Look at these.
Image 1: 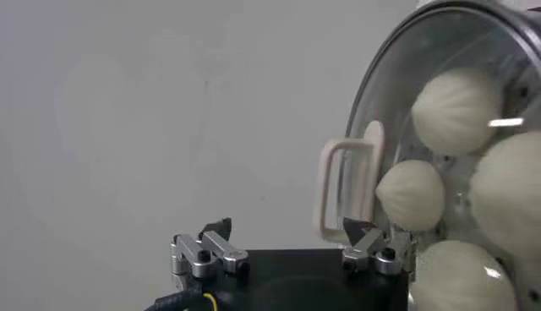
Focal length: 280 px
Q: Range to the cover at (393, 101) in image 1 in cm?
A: approx. 32.6 centimeters
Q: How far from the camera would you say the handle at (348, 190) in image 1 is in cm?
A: approx. 35.9 centimeters
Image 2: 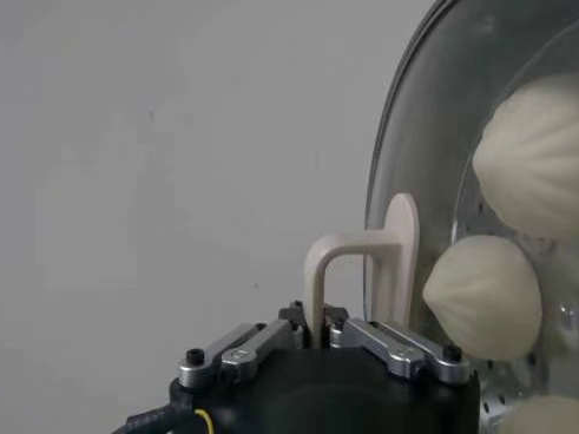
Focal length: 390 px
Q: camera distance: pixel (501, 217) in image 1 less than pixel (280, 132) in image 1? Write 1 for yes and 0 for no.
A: 1
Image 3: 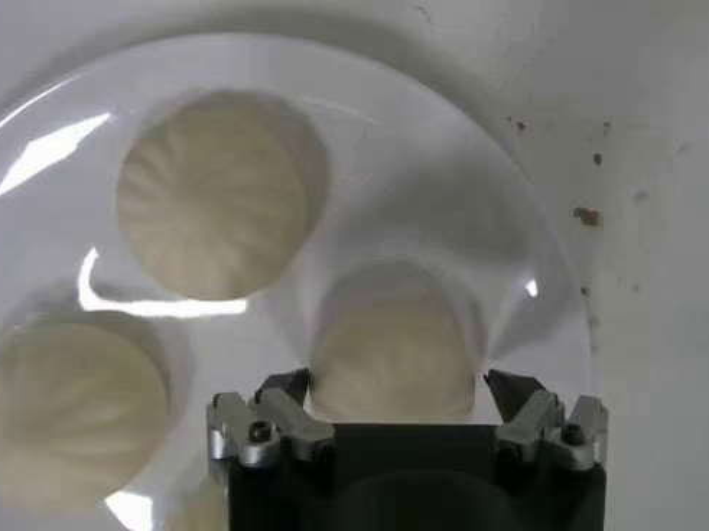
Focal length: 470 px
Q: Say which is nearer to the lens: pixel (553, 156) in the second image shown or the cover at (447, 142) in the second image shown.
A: pixel (553, 156) in the second image shown
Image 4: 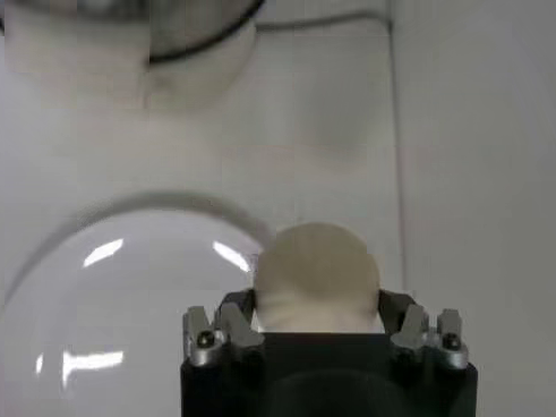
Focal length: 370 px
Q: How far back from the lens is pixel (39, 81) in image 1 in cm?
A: approx. 57.0 centimeters
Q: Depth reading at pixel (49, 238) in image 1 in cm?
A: approx. 57.4 centimeters
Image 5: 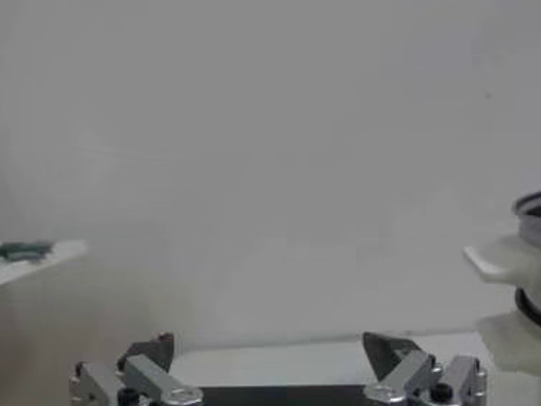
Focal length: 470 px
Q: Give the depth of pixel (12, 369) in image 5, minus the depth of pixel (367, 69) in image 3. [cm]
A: 59.9 centimeters
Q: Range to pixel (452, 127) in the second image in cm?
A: approx. 25.5 centimeters
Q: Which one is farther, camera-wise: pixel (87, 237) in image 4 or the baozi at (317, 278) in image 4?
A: pixel (87, 237) in image 4
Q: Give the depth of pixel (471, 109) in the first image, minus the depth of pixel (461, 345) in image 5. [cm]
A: -42.3 centimeters
